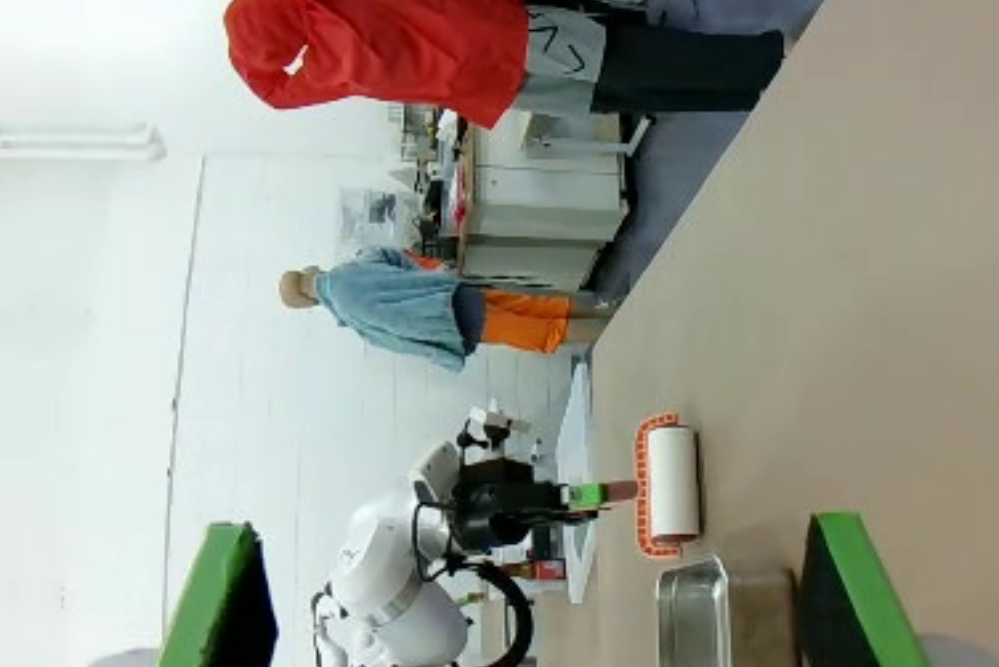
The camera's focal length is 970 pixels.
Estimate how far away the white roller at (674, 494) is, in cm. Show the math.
True size ≈ 10.4 cm
Opposite edges: (671, 426), (676, 540)
Apparent size = √((676 - 671)² + (540 - 426)²) = 114 px
Depth = focal length · true size / apparent size = 970 · 10.4 / 114 = 88.5 cm
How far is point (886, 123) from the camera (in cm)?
54.7
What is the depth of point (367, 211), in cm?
542.6
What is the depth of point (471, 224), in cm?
498.1
